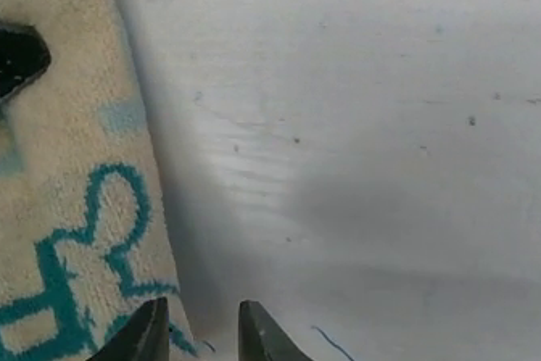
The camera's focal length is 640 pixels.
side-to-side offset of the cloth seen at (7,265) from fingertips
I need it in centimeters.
Approximately 6.5 cm left.
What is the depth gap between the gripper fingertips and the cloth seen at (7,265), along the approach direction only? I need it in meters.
Around 0.045 m to go.
